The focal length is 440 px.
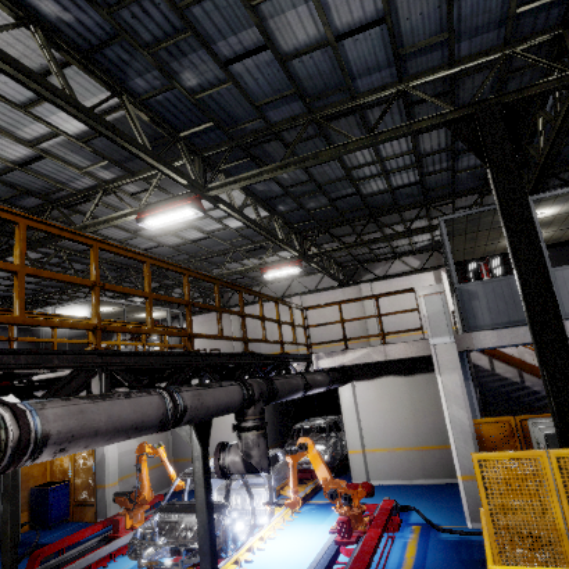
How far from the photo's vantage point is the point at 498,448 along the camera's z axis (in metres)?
10.3

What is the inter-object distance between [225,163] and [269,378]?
19.4 ft

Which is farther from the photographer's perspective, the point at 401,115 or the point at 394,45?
the point at 401,115

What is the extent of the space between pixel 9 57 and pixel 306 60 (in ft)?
15.8

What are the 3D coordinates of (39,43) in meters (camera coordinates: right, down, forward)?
(-3.63, -3.57, 6.23)

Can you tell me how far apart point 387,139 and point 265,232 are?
564 centimetres

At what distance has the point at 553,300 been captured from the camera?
24.3ft

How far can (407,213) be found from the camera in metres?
17.2

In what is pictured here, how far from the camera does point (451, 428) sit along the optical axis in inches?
417

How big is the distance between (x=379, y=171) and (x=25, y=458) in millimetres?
11872

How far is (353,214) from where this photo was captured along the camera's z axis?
16.5 metres

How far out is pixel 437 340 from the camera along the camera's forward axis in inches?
431

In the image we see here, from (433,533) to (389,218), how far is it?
1098 centimetres

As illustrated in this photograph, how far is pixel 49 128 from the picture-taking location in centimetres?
865

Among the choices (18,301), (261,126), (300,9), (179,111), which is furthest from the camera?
(261,126)

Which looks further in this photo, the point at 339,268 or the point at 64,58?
the point at 339,268

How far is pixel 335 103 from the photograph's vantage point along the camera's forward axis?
9402 mm

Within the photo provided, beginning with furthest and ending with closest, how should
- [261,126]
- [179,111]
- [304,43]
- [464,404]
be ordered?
1. [464,404]
2. [261,126]
3. [179,111]
4. [304,43]

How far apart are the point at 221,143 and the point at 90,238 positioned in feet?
19.6

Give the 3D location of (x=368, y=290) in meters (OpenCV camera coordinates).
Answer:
(4.35, 0.27, 23.78)

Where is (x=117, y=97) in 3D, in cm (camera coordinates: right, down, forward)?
(-311, -347, 792)

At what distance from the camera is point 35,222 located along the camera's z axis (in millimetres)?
4363

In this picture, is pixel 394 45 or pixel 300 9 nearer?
pixel 300 9
